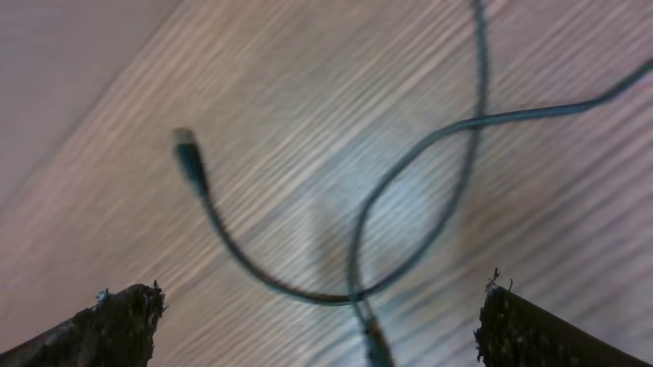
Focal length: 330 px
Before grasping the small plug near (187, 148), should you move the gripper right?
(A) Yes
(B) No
(B)
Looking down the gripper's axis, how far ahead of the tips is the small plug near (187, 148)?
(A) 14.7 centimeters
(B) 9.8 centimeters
(A)
